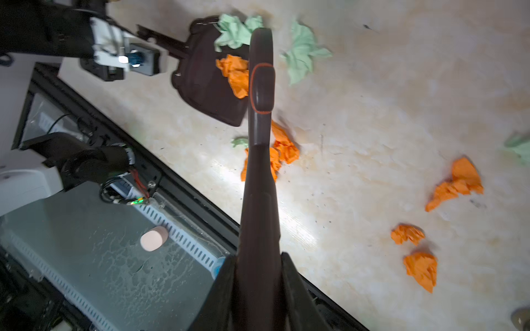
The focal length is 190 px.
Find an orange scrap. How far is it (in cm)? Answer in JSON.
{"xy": [420, 263], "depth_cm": 30.7}
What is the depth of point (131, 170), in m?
0.412
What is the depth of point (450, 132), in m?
0.298
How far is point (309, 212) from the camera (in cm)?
36.1
